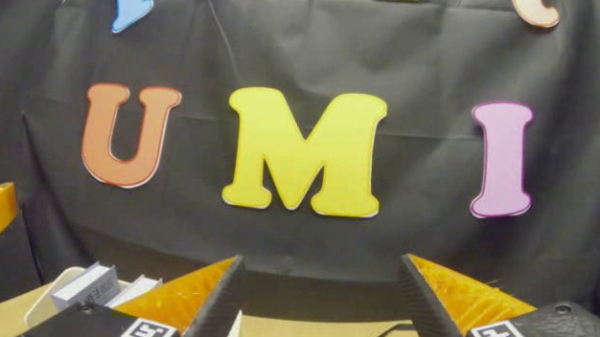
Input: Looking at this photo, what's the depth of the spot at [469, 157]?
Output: 636 millimetres
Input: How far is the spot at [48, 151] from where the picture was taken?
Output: 752 millimetres
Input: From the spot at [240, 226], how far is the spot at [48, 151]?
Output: 682 millimetres
